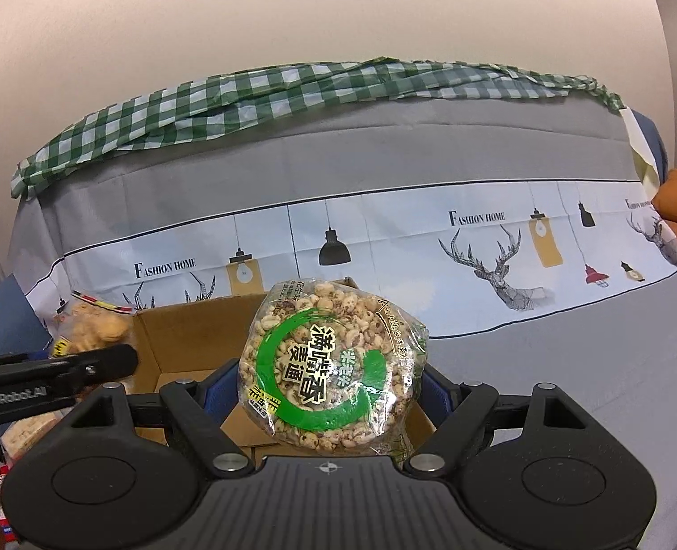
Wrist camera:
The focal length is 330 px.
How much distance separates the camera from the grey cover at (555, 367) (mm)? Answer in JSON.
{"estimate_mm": 389}
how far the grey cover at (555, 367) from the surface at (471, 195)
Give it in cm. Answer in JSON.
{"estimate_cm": 37.8}
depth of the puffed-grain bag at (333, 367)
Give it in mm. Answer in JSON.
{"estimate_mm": 112}
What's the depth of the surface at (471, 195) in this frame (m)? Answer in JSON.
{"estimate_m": 0.628}
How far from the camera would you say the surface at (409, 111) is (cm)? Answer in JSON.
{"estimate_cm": 59.6}
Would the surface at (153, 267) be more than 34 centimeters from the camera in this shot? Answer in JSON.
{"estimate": true}
